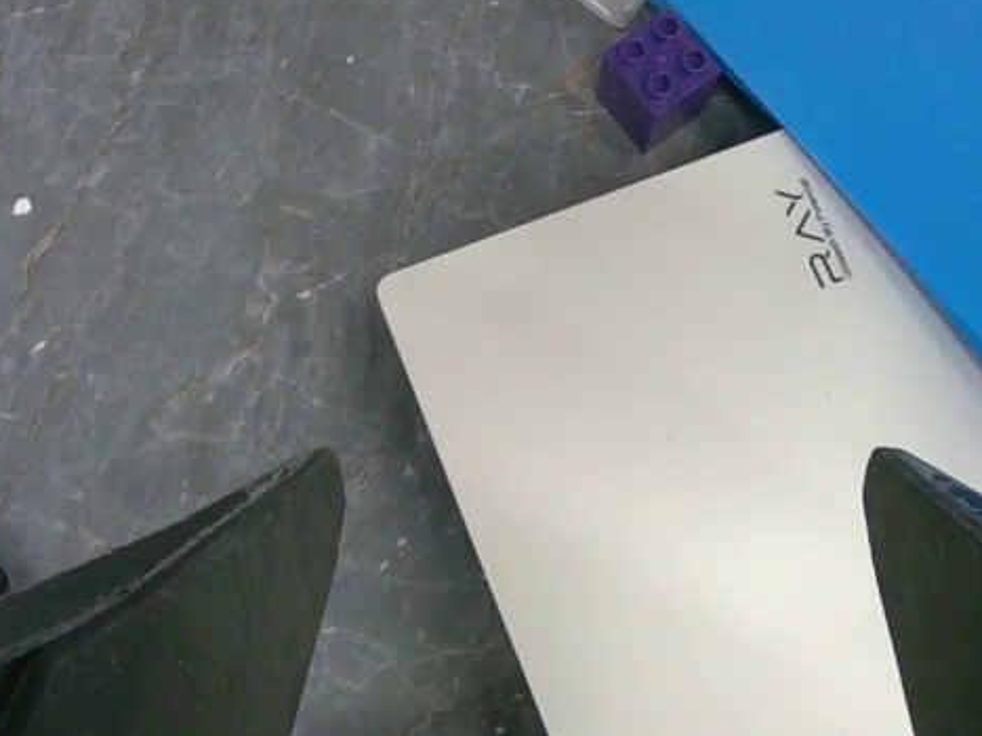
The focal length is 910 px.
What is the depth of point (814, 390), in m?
0.321
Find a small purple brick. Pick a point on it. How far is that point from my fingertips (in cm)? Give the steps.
Where the fingertips would meet: at (601, 474), depth ≈ 14.9 cm
Small purple brick: at (657, 68), depth ≈ 33.7 cm
Ahead = object depth - fingertip depth = 33.7 - 14.9 = 18.8 cm
Right of the fingertips ≈ 1.8 cm
Down from the fingertips ≈ -12.7 cm
Distance = √(ahead² + right² + down²) = √(18.8² + 1.8² + (-12.7)²) = 22.8 cm
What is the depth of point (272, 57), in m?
0.361
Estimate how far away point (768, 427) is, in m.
0.317
